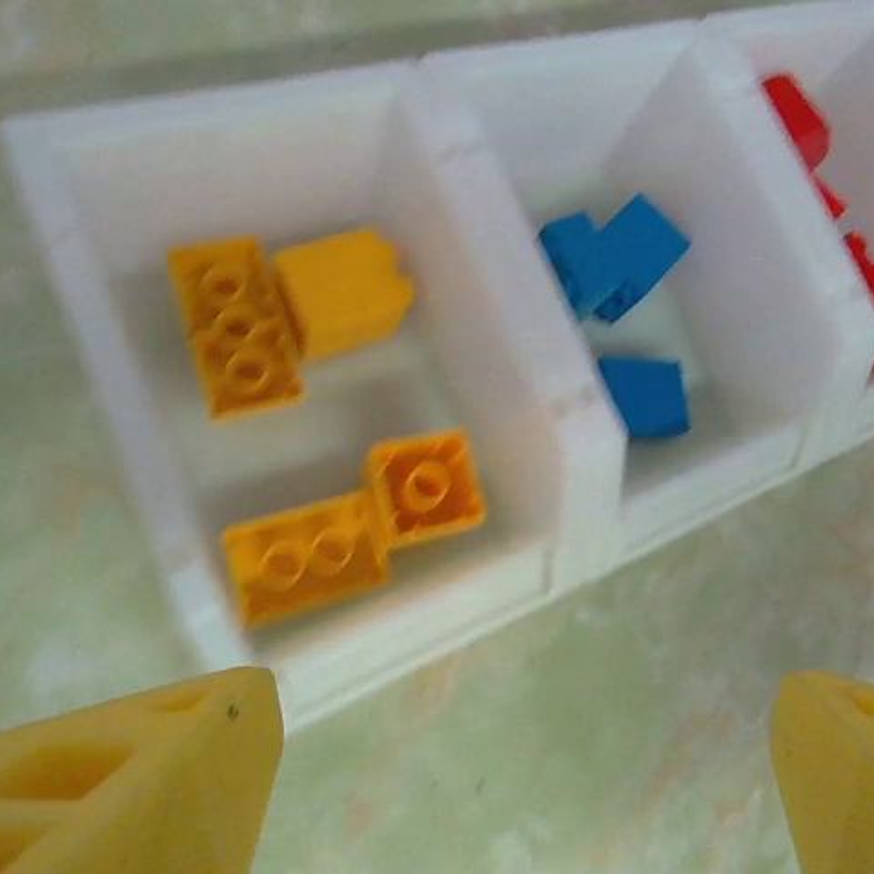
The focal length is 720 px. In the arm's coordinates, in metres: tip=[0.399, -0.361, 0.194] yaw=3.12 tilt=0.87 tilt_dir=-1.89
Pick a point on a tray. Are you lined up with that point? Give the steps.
Tray: pixel (508, 274)
Spot straight below the gripper: (378, 661)
Gap right in the picture ≈ 0.027 m
Gap up in the picture ≈ 0.116 m
Picture right, in the arm's axes = (cos(yaw), sin(yaw)) = (cos(3.12), sin(3.12)) = (-1.000, 0.022)
Picture up, in the arm's axes = (-sin(yaw), cos(yaw)) = (-0.022, -1.000)
Move = gap right * picture right + gap up * picture up = 0.027 * (-1.000, 0.022) + 0.116 * (-0.022, -1.000) = (-0.030, -0.115) m
Goal = tip + move = (0.399, -0.361) + (-0.030, -0.115) = (0.369, -0.476) m
Length of the move = sqrt((-0.030)^2 + (-0.115)^2) = 0.119 m
Lined up (within 0.02 m)? 0.119 >= 0.02, so no
